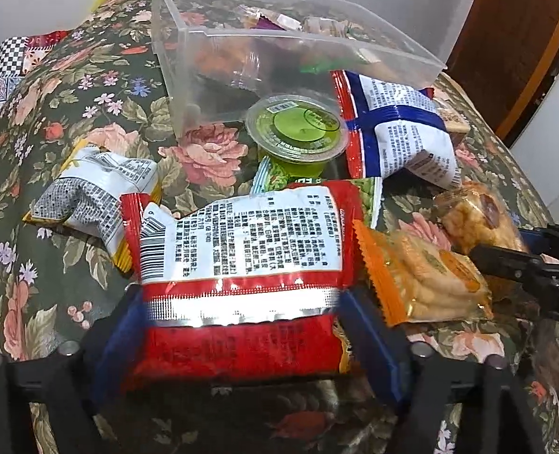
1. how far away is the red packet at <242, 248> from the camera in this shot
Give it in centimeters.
It's roughly 10.5 cm from the lens.
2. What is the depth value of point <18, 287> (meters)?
Somewhere near 0.101 m.
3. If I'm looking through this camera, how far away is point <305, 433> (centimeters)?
It's 10.0 cm away.
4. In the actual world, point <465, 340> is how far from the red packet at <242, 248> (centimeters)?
That's roughly 13.6 cm.
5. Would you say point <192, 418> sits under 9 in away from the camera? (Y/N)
Y
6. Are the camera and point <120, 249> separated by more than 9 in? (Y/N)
N
